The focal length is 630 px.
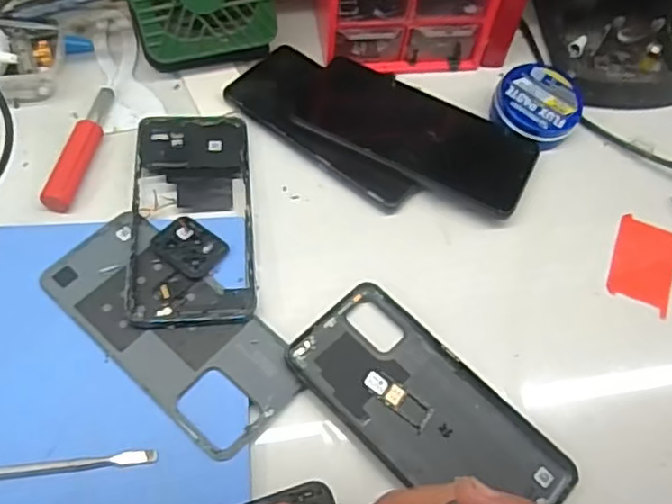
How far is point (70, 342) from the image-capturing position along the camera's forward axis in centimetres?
35.9

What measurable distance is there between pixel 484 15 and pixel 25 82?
33.4 cm

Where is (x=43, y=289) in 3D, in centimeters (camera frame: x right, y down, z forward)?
(-17.4, 2.2, 37.5)

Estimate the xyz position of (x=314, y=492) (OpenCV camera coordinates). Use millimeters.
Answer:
(-10, 119, 311)

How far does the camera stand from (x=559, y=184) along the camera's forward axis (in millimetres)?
446

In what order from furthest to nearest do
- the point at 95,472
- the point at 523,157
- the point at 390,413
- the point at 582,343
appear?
the point at 523,157, the point at 582,343, the point at 390,413, the point at 95,472

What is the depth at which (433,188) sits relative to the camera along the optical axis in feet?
1.433

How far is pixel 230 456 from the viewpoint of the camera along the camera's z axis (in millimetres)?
334

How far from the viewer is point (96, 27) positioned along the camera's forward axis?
49.9 cm

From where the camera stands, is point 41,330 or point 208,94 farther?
point 208,94

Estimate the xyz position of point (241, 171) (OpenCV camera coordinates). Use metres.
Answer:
(-0.064, -0.055, 0.430)

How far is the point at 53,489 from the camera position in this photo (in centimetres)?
31.5

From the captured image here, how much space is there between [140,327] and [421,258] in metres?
0.181

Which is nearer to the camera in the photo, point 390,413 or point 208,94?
point 390,413

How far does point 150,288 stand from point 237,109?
158 mm

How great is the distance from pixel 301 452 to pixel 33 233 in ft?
0.718

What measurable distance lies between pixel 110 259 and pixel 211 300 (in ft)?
0.228

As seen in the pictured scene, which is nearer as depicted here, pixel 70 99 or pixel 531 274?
pixel 531 274

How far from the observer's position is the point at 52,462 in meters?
0.324

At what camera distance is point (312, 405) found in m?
0.354

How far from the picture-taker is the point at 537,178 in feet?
1.455

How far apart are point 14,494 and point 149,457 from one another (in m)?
0.066

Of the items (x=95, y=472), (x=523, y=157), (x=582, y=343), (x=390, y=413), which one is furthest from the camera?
(x=523, y=157)
